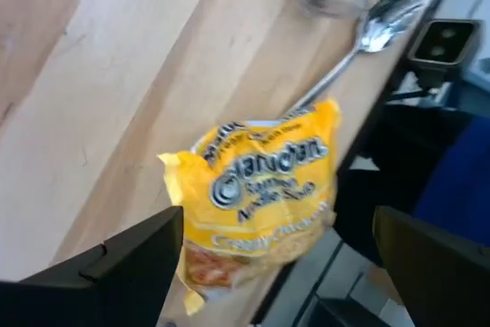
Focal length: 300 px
Question: From the hand camera, give the spoon at [384, 22]'s vertical offset from the gripper centerline. I need it in inches.
Answer: up by 3.3 in

Question: how far r the fingers from the packet at [250, 183]
I need it in inches.
Answer: 2.4 in

Question: Tell me the sideways offset of the spoon at [384, 22] relative to the end effector. I need it in inches.
Answer: right by 3.6 in

